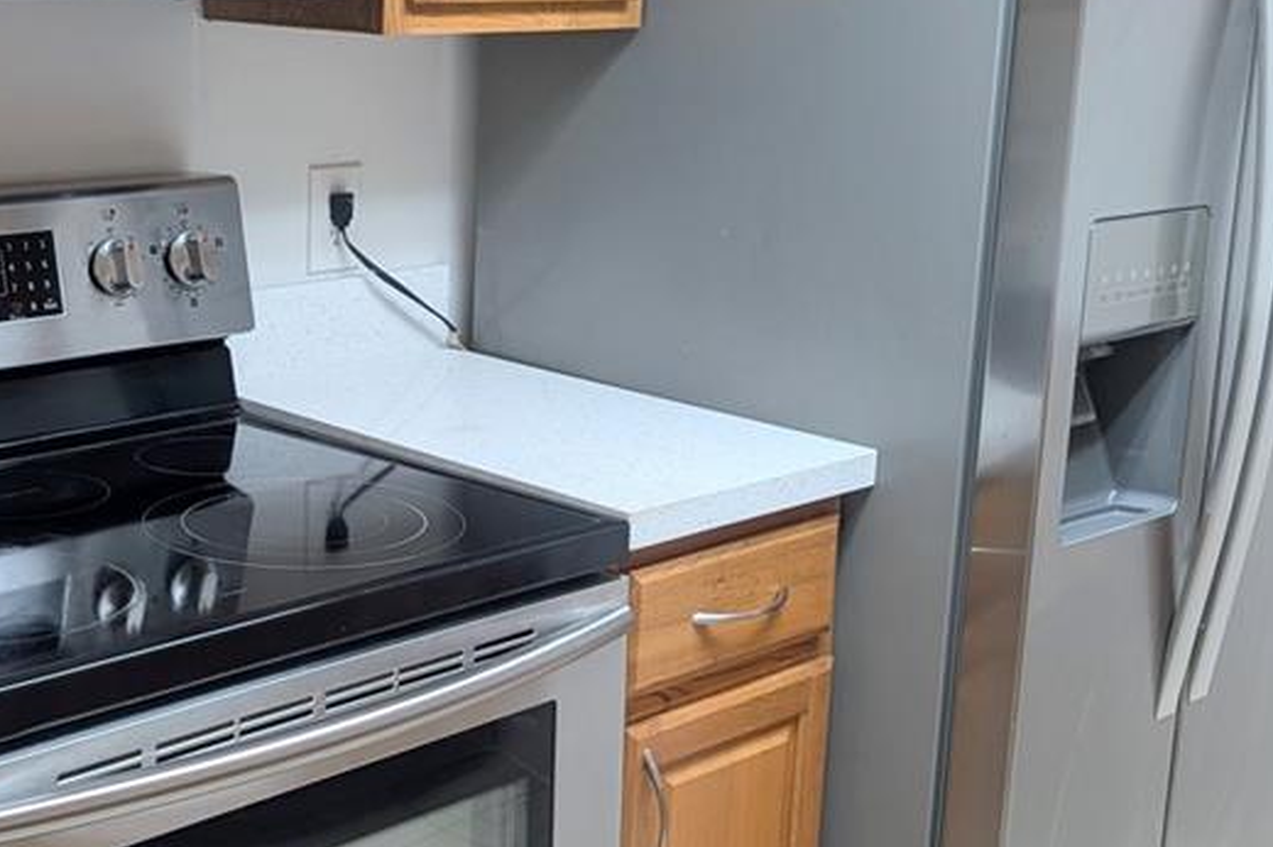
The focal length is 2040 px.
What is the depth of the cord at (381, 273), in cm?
251.0
